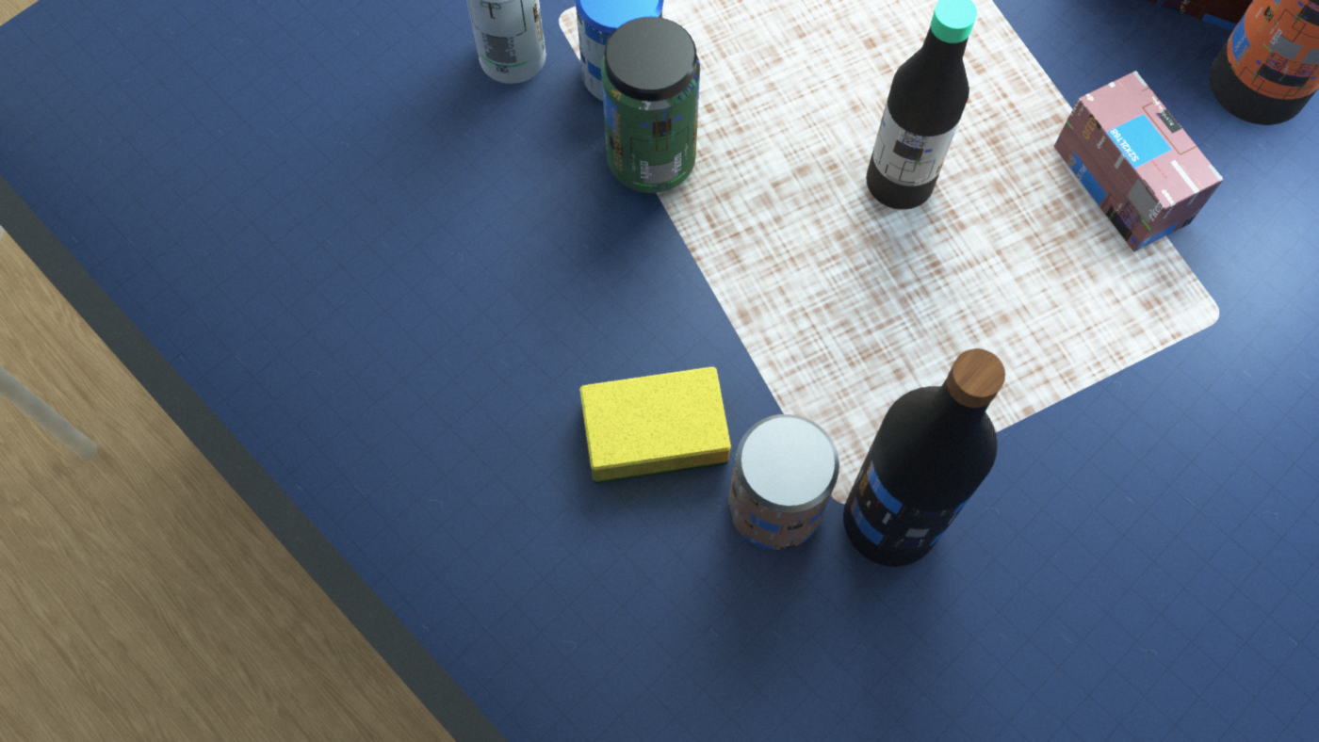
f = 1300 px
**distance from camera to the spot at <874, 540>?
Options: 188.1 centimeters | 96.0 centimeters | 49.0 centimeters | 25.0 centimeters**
96.0 centimeters

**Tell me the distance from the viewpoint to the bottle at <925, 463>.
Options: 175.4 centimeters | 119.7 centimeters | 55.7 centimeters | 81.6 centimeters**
81.6 centimeters

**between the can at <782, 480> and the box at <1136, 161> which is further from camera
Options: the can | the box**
the box

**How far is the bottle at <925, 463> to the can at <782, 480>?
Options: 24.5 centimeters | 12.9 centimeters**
12.9 centimeters

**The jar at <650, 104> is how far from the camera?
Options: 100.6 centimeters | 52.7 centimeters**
100.6 centimeters

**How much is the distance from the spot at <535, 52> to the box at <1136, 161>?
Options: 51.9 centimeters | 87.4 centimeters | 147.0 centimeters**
51.9 centimeters

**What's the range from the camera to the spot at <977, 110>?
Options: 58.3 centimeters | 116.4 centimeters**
116.4 centimeters

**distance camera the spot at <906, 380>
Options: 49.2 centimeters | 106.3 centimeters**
106.3 centimeters

